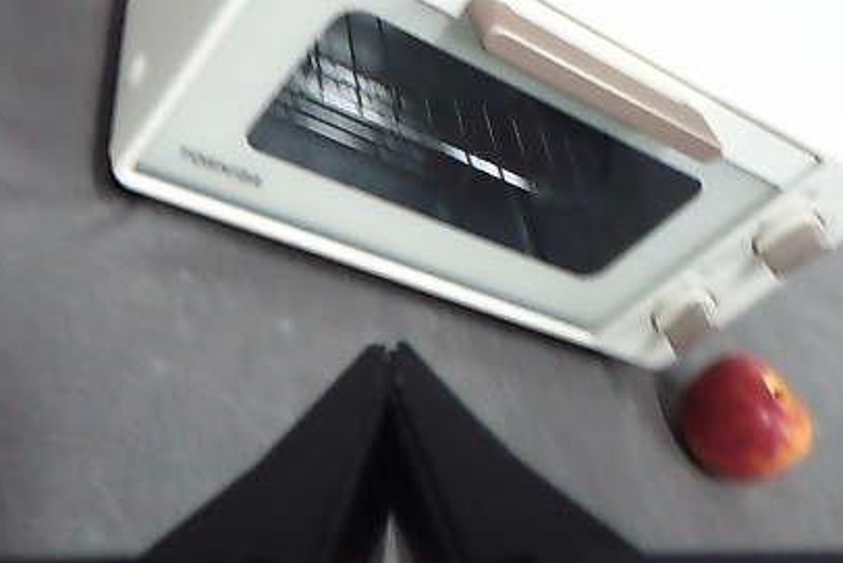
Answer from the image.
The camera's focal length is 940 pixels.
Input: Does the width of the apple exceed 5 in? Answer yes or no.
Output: no
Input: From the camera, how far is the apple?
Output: Looks like 22.3 in.
